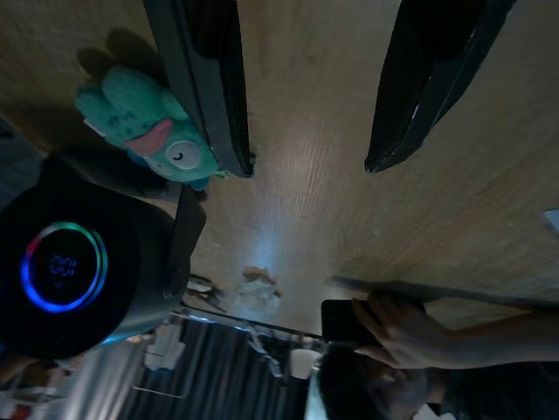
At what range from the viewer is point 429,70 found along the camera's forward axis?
67mm

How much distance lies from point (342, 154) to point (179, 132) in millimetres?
125

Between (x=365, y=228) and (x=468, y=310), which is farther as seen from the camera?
(x=468, y=310)

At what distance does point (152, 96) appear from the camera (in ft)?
0.75

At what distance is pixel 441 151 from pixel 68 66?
274 millimetres

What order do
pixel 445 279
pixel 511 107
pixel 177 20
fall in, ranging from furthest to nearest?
pixel 445 279
pixel 511 107
pixel 177 20

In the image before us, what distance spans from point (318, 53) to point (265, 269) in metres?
0.44

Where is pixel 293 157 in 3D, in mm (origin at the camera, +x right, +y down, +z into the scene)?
(13, -51, 293)

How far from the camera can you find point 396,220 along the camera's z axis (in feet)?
1.15

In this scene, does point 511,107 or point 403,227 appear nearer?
point 511,107

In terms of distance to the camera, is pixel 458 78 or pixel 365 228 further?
pixel 365 228

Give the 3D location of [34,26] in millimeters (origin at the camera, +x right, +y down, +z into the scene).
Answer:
(-157, -124, 225)

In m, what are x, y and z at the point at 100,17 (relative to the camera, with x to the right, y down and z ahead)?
(-0.106, -0.120, 0.208)

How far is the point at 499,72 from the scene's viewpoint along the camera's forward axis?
0.18m

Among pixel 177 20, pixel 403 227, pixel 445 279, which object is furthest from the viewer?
pixel 445 279

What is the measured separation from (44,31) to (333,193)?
0.25m

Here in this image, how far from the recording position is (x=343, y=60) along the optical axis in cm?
19.9

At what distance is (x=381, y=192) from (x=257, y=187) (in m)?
0.12

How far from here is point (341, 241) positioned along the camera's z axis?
428 millimetres

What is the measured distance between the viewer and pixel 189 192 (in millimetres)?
349

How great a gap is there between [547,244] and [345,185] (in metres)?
0.20

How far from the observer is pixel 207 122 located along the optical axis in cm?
8.0

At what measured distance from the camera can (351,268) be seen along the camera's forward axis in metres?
0.51
